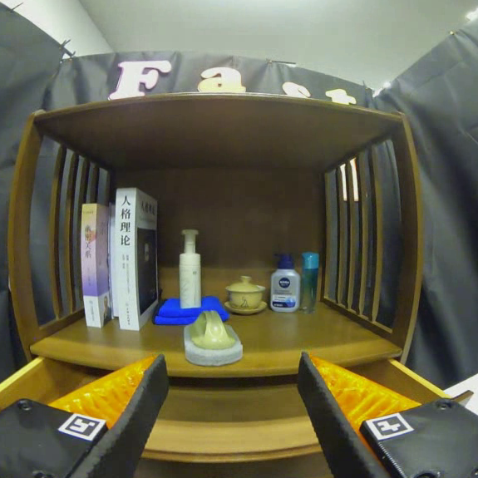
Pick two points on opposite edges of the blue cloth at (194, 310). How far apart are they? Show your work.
Physical span ≈ 12.6 cm
Opposite edges: (157, 312), (226, 309)
Span in pixels = √((226 - 157)² + (312 - 309)²) = 69 px
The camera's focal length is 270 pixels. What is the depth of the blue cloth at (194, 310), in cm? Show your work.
Distance = focal length · physical span / span in pixels = 270 · 12.6 / 69 = 49.3 cm
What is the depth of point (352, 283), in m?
0.501
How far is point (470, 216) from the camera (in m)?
0.756
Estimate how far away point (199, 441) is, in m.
0.256
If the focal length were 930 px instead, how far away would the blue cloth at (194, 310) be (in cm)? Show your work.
Distance = focal length · physical span / span in pixels = 930 · 12.6 / 69 = 169.8 cm
